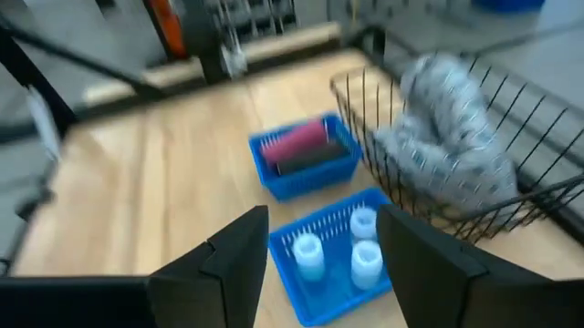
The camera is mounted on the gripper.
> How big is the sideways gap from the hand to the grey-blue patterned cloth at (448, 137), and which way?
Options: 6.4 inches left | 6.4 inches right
6.4 inches right
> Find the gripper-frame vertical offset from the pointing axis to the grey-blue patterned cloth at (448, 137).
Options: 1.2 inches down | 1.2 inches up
1.2 inches down
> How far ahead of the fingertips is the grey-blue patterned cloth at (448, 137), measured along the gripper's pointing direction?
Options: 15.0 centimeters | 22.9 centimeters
22.9 centimeters
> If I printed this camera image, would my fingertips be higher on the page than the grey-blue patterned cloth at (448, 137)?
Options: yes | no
no
